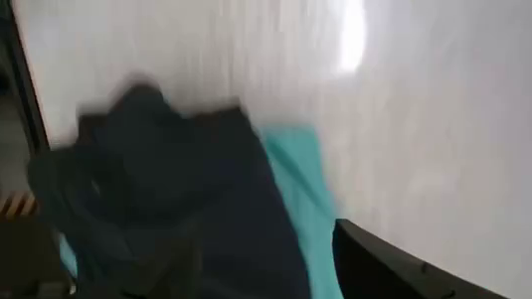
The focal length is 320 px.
**left or right for the teal garment at (290, 140)
Format: JSON**
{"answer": "right"}

**Relative to the TCP, is the black garment at (169, 183) off to the right? Format: JSON**
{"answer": false}

**Along the viewing direction, how far away is the teal garment at (290, 140) in centimeters? Format: JSON**
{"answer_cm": 27.7}

